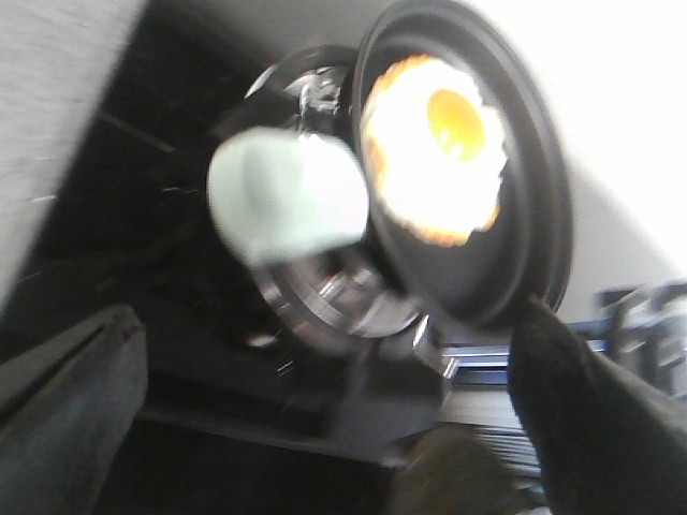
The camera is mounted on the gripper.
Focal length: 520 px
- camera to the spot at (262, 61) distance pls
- Approx. 28.5 centimeters.
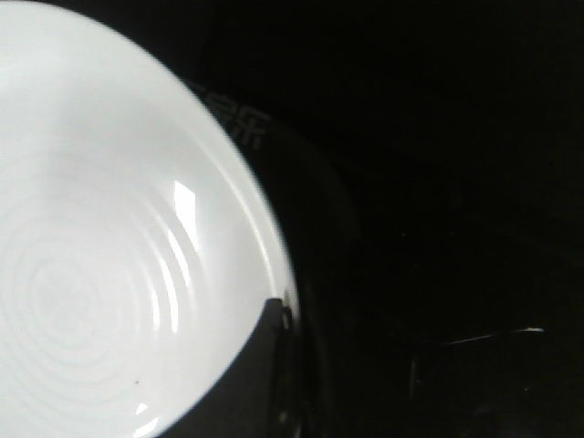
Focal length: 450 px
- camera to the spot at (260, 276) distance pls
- Approx. 11.7 centimeters.
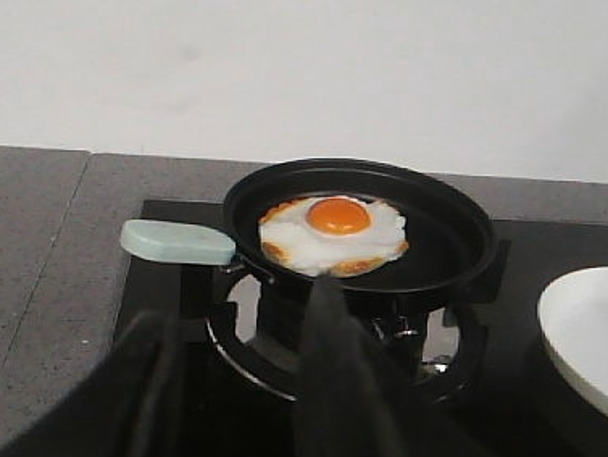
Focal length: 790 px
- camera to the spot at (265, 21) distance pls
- Approx. 70.9 centimeters.
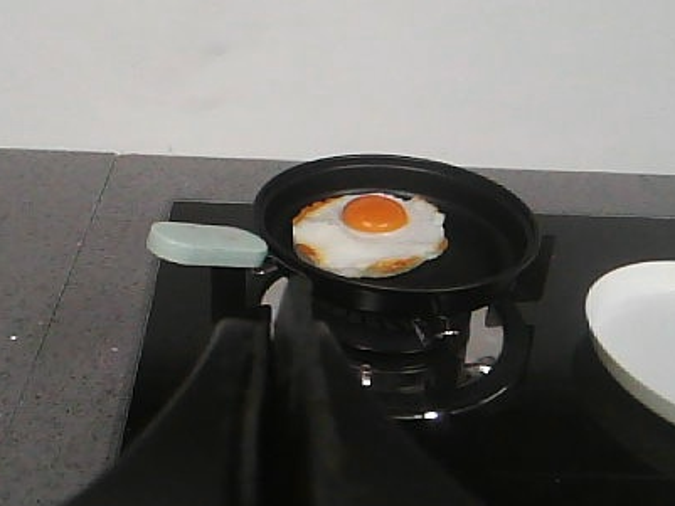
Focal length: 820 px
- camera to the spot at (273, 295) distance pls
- Approx. 49.7 centimeters.
